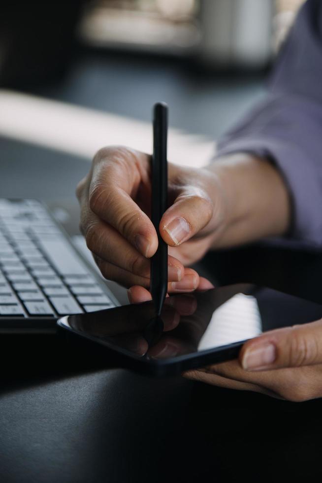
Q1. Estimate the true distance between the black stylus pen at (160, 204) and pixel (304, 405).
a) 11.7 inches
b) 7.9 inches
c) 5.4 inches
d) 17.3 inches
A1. c)

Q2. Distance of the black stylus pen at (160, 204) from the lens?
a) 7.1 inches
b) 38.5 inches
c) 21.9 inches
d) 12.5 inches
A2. c)

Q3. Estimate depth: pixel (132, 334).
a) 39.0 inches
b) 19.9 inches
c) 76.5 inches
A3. b)

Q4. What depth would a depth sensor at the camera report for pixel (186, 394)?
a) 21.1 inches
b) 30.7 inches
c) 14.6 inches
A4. a)

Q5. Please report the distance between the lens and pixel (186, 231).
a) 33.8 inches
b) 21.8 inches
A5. b)

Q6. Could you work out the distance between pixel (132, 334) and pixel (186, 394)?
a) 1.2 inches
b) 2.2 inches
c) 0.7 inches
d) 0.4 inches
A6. b)

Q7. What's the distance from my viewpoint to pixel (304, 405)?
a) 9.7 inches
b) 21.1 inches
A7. b)

